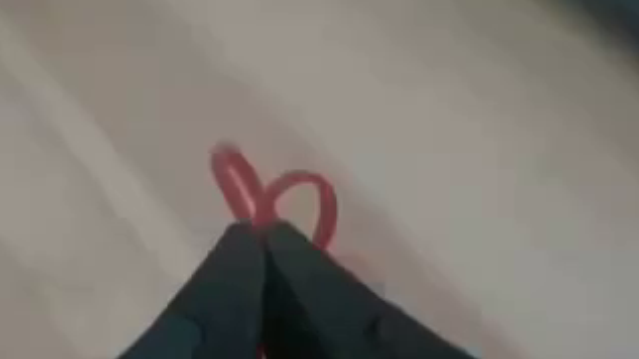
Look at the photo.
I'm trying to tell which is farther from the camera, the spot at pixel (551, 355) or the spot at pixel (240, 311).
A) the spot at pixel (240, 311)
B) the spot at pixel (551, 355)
B
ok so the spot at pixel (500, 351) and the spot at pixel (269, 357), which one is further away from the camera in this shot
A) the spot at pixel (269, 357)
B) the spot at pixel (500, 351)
B
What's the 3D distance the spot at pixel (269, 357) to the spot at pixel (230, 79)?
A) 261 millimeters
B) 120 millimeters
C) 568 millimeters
B
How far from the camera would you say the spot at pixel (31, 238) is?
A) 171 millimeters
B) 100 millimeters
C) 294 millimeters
A
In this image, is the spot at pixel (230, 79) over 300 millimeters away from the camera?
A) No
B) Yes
A
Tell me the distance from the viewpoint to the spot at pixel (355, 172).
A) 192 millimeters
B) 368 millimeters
A
